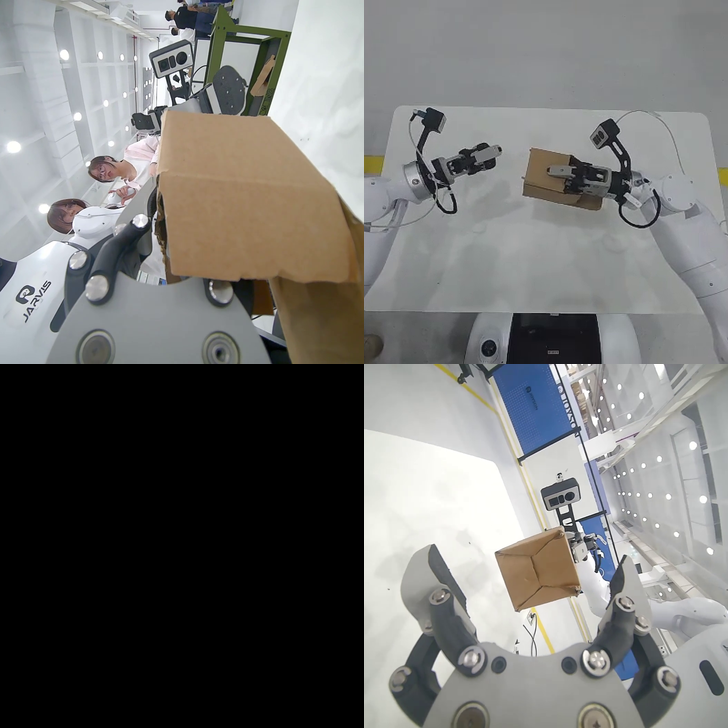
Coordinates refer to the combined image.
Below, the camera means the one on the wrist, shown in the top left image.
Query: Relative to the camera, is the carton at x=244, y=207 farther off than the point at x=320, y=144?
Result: no
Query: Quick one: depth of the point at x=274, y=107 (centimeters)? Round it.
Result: 49
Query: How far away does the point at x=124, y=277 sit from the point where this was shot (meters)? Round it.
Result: 0.06
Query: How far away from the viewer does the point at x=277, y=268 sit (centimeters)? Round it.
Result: 6
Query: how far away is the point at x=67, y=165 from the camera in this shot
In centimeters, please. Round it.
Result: 403
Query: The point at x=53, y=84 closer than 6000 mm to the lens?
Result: yes
